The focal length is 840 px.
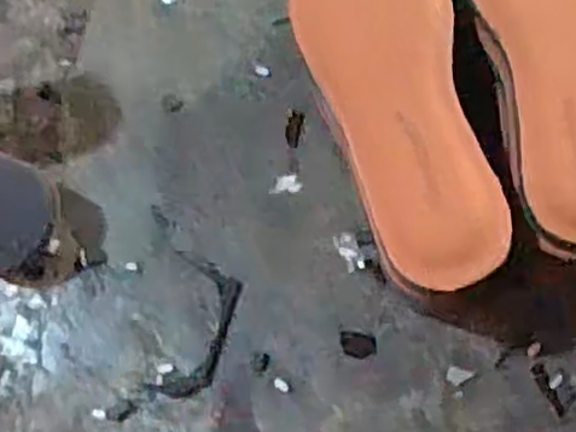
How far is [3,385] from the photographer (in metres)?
0.494

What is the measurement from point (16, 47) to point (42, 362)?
0.215 metres

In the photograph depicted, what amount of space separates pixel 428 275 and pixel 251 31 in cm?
23.4

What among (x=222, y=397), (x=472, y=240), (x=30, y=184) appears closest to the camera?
(x=472, y=240)

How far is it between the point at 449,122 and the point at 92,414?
25.2 cm

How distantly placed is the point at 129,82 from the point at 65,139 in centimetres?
5.5

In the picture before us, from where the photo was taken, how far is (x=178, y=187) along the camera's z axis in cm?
52.9

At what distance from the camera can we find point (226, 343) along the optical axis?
48.9 centimetres

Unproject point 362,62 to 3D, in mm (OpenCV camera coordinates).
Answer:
(39, -80, 432)

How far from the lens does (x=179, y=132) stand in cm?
54.3

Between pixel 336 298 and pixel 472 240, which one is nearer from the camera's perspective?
pixel 472 240

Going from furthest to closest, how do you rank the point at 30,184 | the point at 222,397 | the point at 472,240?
the point at 30,184, the point at 222,397, the point at 472,240

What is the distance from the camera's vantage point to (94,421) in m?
0.483

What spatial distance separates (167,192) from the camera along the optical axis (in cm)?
52.8

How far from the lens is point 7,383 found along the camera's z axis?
495 millimetres

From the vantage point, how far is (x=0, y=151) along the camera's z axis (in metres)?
0.545

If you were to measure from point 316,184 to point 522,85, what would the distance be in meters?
0.144

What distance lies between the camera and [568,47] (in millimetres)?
436

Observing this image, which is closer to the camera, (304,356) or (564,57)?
(564,57)

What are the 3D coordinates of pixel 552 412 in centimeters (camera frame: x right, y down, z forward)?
(14.7, 10.9, 45.7)

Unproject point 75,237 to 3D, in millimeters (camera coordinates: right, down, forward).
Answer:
(-124, 12, 520)

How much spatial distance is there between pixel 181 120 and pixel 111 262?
0.328 ft
